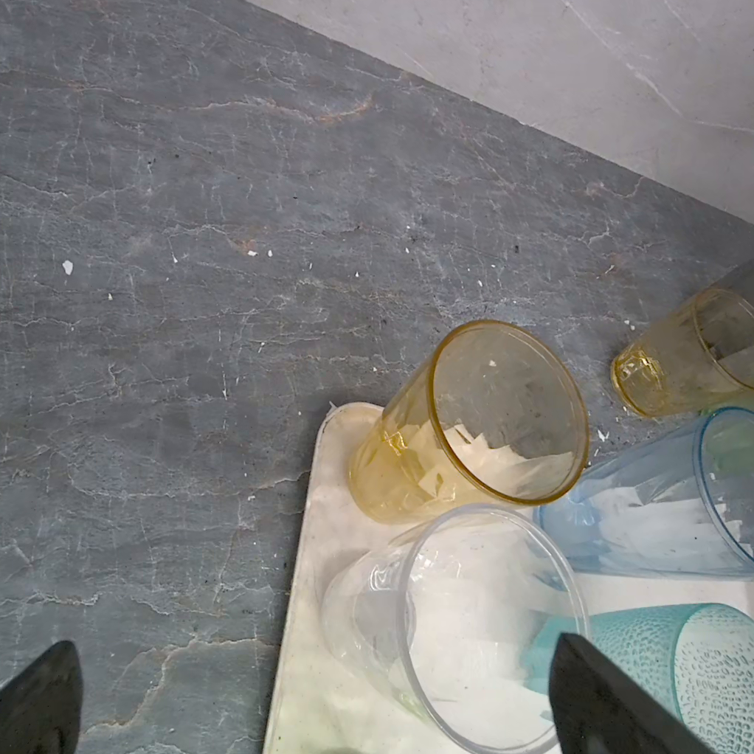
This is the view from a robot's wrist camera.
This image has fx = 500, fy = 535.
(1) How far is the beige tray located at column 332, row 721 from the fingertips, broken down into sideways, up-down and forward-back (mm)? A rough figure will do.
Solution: Right 8 millimetres, down 198 millimetres, forward 113 millimetres
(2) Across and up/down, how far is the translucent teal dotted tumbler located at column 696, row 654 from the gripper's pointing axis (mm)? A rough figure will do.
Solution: Right 181 millimetres, down 124 millimetres
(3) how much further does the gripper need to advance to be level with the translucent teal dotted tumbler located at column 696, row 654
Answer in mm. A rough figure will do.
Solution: Approx. 97 millimetres
